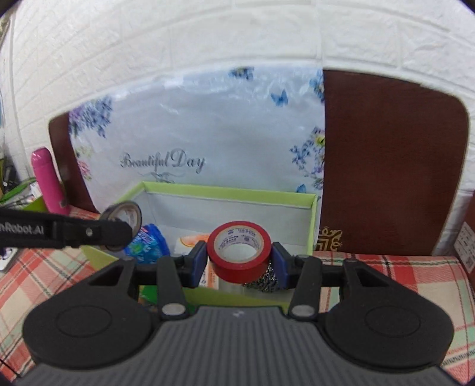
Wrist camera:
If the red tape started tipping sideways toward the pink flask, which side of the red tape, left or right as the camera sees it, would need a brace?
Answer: Left
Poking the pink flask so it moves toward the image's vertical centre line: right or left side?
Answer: Left
